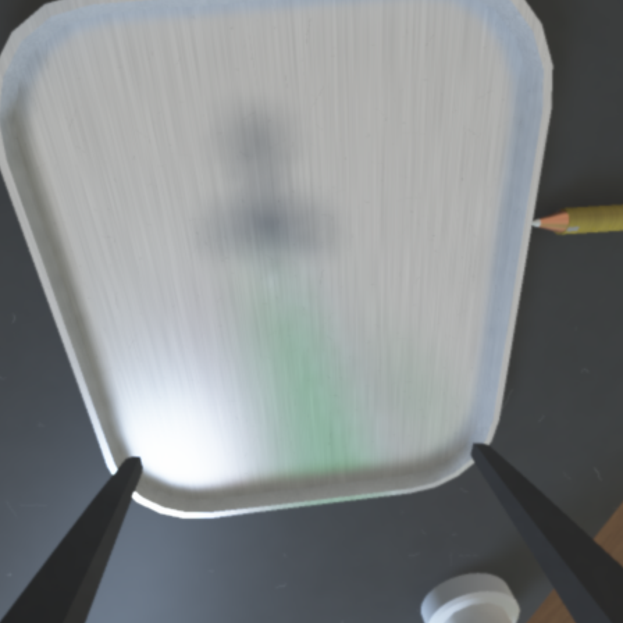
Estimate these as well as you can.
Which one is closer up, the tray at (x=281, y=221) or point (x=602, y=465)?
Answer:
The tray at (x=281, y=221)
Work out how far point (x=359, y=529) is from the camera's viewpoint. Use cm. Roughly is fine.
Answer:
34 cm
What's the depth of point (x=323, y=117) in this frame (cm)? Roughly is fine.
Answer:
21 cm
